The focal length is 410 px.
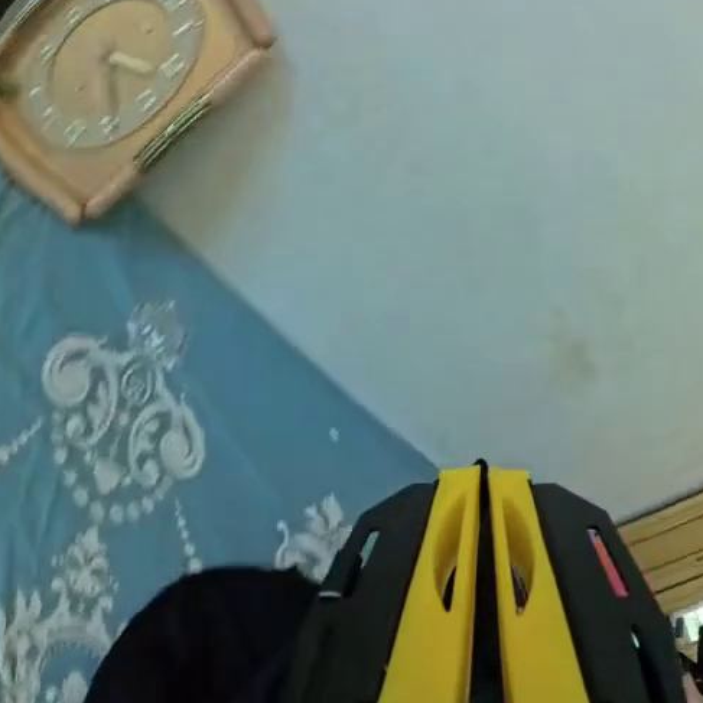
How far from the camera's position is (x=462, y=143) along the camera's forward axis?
730 millimetres

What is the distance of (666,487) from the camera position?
1464 millimetres

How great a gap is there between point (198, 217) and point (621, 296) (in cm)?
97.9

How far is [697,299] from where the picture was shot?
0.86 metres

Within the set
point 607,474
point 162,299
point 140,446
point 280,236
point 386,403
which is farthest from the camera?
point 607,474

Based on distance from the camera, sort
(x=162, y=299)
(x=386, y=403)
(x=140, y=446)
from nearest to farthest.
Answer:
1. (x=140, y=446)
2. (x=162, y=299)
3. (x=386, y=403)

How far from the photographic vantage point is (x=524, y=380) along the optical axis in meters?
1.08

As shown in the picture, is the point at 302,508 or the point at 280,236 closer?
the point at 302,508

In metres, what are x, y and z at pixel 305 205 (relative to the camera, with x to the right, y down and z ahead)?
(-0.101, -0.289, 0.824)

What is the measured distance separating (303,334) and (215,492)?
48.7 cm

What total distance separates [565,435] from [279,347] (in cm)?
96.6

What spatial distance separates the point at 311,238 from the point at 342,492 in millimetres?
529

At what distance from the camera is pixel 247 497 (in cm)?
64.3

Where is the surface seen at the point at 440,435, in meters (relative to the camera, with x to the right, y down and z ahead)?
(0.274, 0.256, 1.232)

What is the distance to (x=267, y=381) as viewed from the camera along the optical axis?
2.763ft

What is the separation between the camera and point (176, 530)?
513mm

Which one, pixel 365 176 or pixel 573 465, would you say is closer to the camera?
pixel 365 176

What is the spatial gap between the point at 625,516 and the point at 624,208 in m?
1.67

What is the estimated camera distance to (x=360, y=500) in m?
0.87

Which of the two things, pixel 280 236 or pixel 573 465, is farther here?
pixel 573 465

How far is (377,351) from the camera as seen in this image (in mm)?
1040

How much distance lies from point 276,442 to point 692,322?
1.14m

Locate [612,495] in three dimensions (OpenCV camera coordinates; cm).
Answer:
(118.2, 61.3, 149.8)
